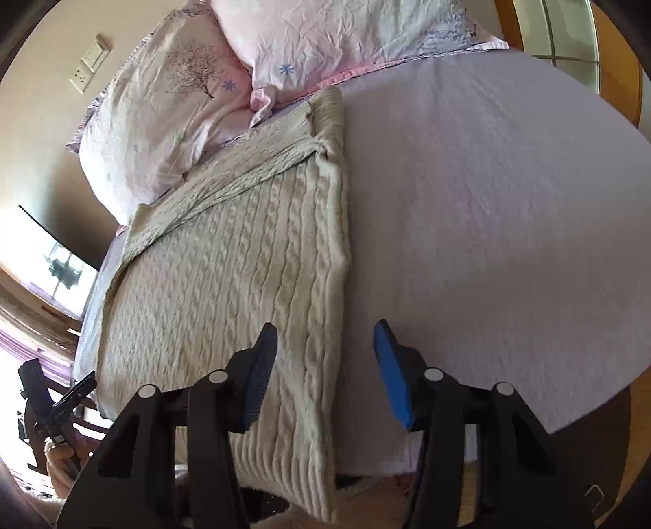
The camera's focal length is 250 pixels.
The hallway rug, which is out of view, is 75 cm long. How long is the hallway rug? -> The hallway rug is 75 cm long.
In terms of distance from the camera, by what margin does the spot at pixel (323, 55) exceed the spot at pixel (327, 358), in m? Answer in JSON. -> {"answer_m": 0.170}
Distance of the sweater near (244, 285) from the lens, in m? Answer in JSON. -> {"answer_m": 0.183}
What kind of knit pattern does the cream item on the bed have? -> Cable-knit
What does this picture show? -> A wide-angle view of a bed with a pale lavender sheet, two patterned pillows and a cream cable-knit item, with black gripper jaws in the foreground.
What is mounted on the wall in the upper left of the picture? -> Electrical switches or outlets
